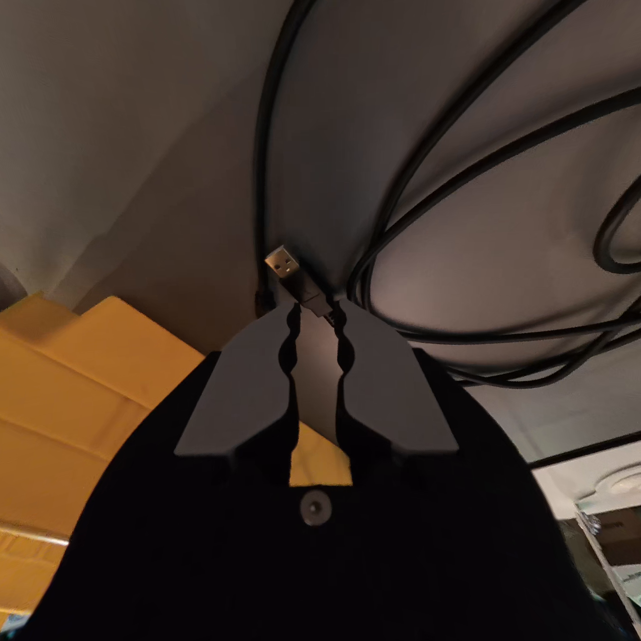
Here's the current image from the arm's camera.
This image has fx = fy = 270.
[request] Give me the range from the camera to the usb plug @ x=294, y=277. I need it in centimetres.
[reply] Around 13.3 centimetres.
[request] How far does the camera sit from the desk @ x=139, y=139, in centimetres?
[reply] Approximately 10.6 centimetres.
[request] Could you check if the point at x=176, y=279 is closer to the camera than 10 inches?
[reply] yes
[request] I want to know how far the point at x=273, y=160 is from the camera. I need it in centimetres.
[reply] I'd estimate 10.9 centimetres.
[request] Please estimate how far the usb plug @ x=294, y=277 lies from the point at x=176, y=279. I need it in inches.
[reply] roughly 2.6 inches
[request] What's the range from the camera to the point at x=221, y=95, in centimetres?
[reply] Estimated at 9.7 centimetres.
